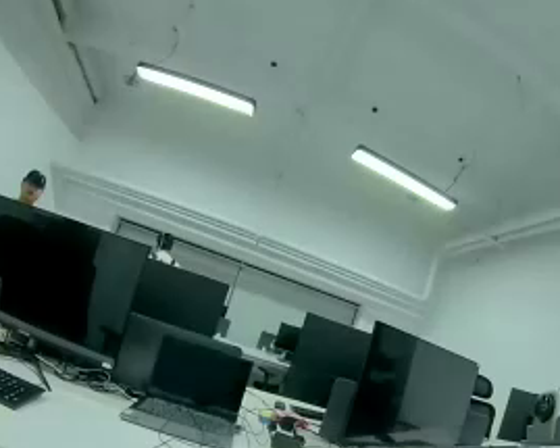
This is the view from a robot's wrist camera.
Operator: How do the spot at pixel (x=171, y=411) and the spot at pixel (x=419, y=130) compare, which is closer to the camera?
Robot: the spot at pixel (x=171, y=411)
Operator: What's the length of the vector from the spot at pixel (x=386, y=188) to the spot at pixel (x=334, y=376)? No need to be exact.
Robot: 3.1 m
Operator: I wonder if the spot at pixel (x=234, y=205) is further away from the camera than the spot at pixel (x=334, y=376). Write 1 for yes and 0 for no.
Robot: 1
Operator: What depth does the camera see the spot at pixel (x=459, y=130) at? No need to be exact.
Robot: 2.7 m
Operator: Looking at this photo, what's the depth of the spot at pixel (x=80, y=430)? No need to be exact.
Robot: 0.6 m
